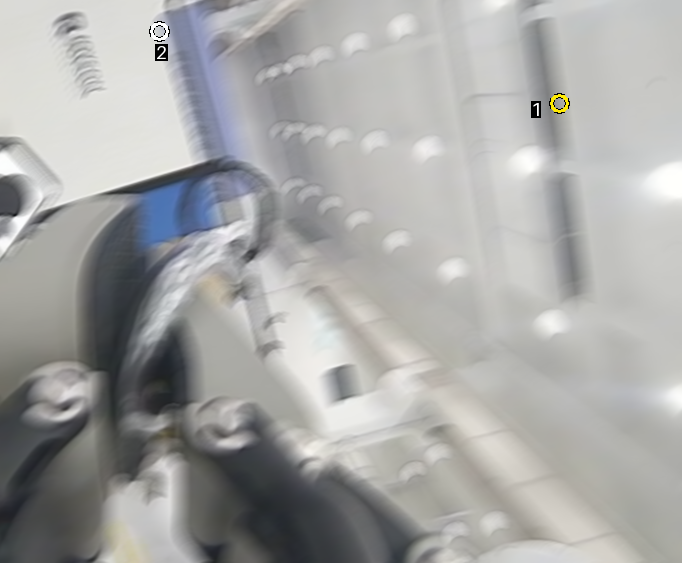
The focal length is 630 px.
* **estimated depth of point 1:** 5.35 m.
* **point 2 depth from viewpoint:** 2.96 m.
